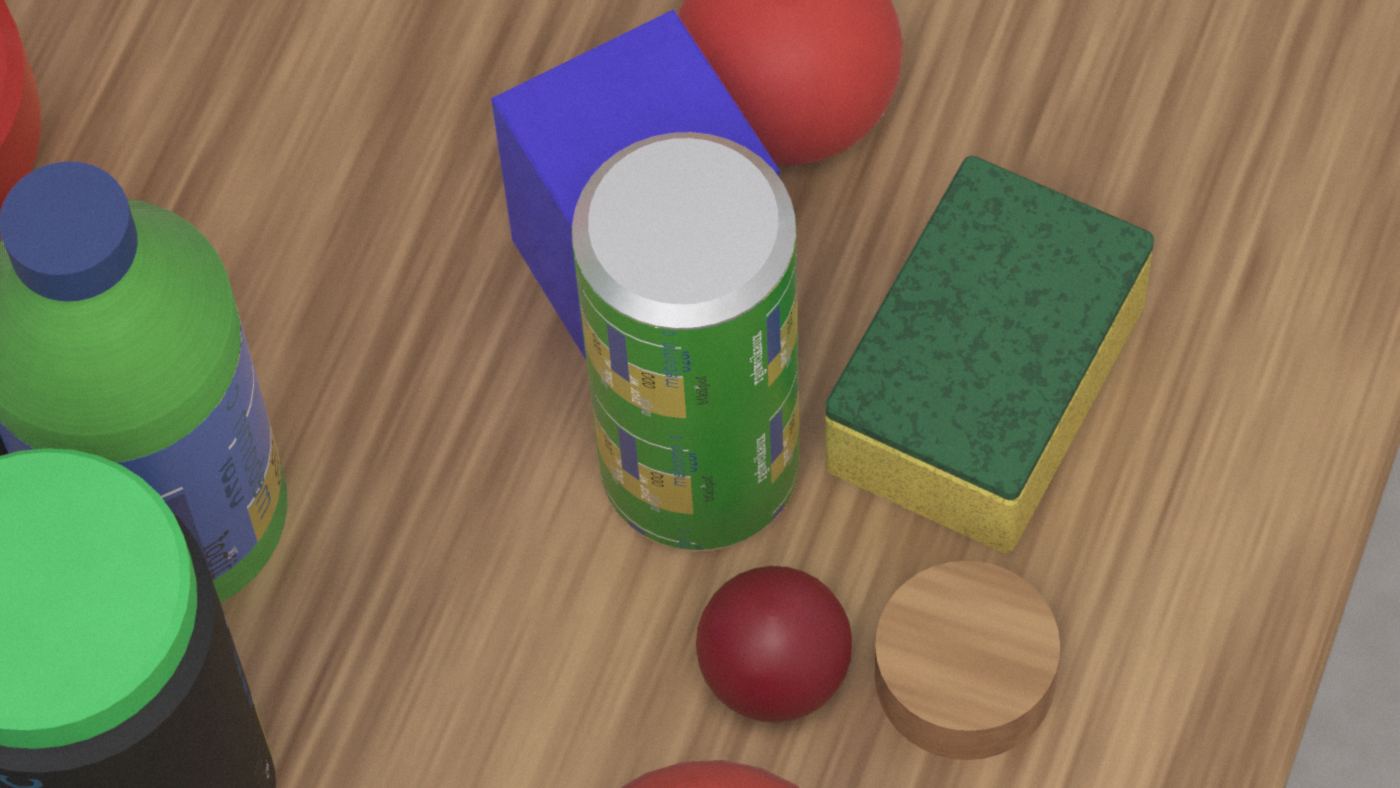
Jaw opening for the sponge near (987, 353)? 2.5 inches.
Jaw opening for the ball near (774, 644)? 1.5 inches.
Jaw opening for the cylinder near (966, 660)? 1.8 inches.
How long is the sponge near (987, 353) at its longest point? 3.6 inches.
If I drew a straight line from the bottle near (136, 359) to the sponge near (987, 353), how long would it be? 8.9 inches.
